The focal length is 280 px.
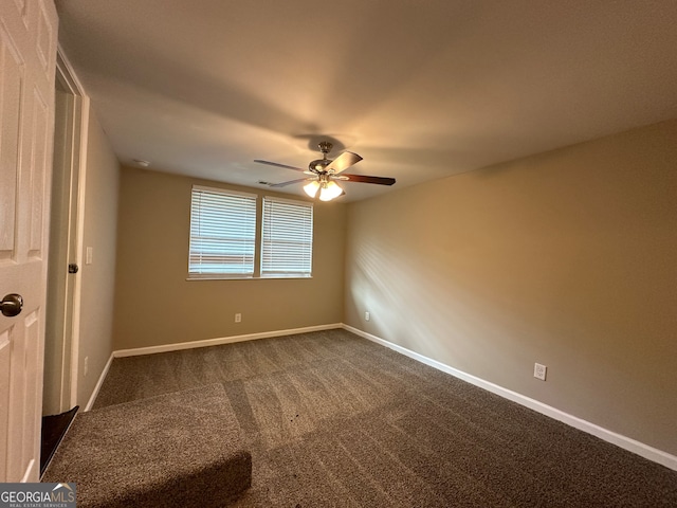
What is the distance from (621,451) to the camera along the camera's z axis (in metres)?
1.94

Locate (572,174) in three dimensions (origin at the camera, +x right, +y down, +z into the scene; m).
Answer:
(1.91, -0.65, 2.25)

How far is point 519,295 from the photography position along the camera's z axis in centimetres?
257

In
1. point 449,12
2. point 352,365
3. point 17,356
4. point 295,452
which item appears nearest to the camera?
point 17,356

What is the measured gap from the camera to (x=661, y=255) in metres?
1.85

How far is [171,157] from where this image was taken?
9.33ft

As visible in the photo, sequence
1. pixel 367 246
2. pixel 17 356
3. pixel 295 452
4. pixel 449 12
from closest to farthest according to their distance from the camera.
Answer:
pixel 17 356 → pixel 449 12 → pixel 295 452 → pixel 367 246

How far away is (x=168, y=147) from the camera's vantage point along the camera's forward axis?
259 centimetres

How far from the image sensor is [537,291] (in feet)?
8.05

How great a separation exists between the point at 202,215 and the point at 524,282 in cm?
378

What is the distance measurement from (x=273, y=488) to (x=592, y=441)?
2294 millimetres

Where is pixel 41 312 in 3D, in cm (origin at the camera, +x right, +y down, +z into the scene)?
(-116, 23, 108)

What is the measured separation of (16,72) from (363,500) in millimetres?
2251

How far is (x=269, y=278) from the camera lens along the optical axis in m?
4.18

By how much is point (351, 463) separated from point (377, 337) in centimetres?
247

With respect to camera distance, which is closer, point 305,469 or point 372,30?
point 372,30

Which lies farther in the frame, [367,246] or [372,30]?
[367,246]

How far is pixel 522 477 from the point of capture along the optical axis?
1.68m

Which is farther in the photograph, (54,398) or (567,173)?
(567,173)

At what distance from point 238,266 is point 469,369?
3.19 meters

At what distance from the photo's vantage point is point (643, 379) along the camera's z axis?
1.91m

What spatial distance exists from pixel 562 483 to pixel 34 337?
108 inches

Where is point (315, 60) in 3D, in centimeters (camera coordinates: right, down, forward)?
(-12, -99, 141)
